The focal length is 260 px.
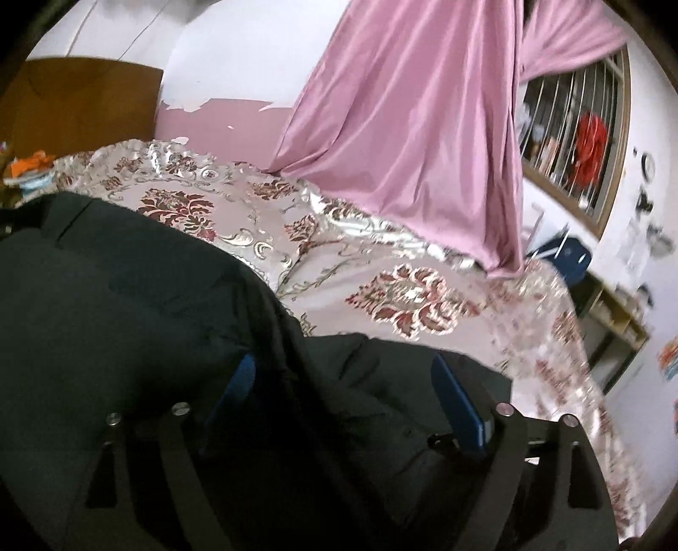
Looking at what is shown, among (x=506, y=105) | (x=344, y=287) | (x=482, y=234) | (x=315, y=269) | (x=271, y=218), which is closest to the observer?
(x=344, y=287)

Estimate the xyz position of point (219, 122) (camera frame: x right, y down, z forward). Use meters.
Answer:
(-0.586, -0.797, 0.980)

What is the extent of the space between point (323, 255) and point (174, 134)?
4.184 feet

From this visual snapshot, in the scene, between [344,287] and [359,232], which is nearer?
[344,287]

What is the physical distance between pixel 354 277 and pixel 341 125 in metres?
0.807

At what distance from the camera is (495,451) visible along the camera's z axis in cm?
4.9

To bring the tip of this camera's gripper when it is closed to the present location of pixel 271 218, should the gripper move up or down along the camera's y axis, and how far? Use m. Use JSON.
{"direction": "up", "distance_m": 0.178}

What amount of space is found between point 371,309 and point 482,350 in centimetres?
14.7

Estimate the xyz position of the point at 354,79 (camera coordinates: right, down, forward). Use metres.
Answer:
(0.052, -0.793, 0.763)

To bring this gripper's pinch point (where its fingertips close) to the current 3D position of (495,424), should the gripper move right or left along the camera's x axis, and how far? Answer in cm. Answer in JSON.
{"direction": "right", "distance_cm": 4.7}

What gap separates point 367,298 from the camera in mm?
347

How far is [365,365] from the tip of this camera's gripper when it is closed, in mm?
71

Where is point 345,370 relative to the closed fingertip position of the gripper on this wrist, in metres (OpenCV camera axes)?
(0.003, 0.026, 0.060)

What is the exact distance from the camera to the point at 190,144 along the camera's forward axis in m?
1.038

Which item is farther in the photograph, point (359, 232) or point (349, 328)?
point (359, 232)

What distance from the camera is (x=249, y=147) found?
102.0 cm

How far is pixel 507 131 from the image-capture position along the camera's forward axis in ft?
2.344

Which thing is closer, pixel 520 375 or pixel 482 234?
pixel 520 375

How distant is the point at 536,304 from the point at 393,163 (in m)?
0.788

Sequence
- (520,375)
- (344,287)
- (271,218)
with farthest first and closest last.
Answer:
(271,218) → (344,287) → (520,375)

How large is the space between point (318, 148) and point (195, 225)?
78.1cm

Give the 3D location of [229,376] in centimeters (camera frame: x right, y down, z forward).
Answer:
(-4.1, 3.3, 8.7)

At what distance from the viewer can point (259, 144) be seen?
1009mm

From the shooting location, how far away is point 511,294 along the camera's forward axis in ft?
2.583

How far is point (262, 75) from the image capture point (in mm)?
864

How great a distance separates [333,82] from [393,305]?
0.893m

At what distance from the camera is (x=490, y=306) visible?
40.0 centimetres
